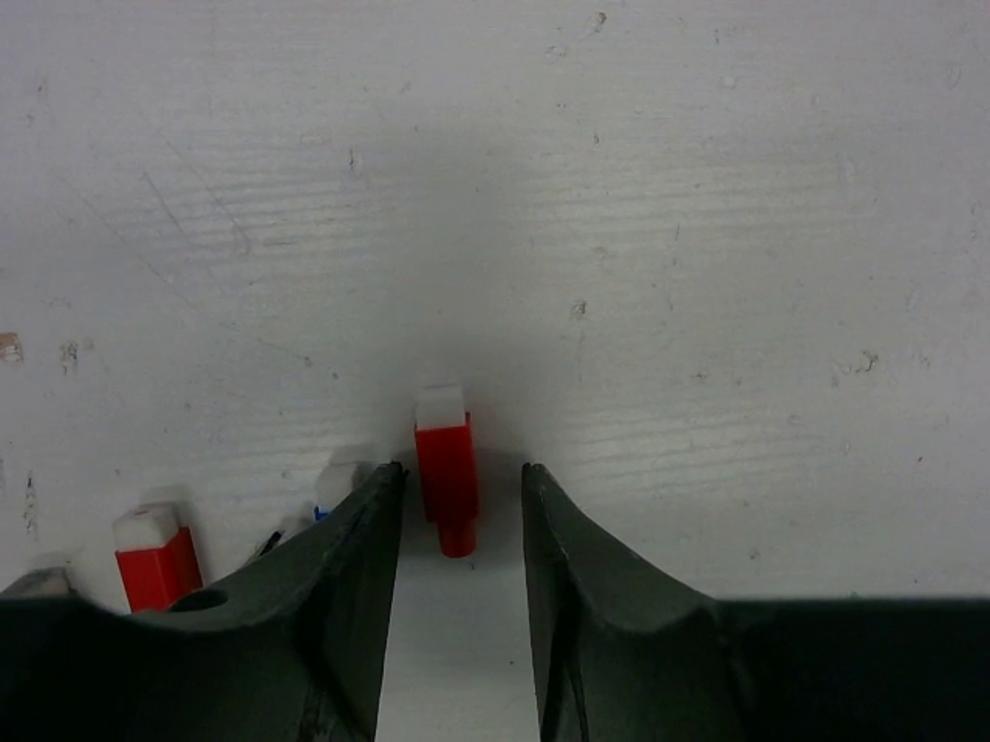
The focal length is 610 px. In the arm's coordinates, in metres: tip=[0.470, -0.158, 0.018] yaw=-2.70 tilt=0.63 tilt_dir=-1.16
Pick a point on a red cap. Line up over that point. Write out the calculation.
Red cap: pixel (446, 464)
Going straight down, the gripper lands at: (471, 475)
Error right in the image ~ -0.005 m
Error up in the image ~ 0.006 m
Image right, in the arm's axes = (cos(yaw), sin(yaw)) = (cos(-2.70), sin(-2.70)) = (-0.904, -0.427)
Image up, in the arm's axes = (-sin(yaw), cos(yaw)) = (0.427, -0.904)
Move = error right * image right + error up * image up = -0.005 * (-0.904, -0.427) + 0.006 * (0.427, -0.904) = (0.007, -0.003) m
Goal = tip + move = (0.470, -0.158) + (0.007, -0.003) = (0.477, -0.161) m
Distance to move = sqrt(0.007**2 + (-0.003)**2) = 0.008 m
Lined up to begin with (within 0.02 m)? 0.008 < 0.02, so yes
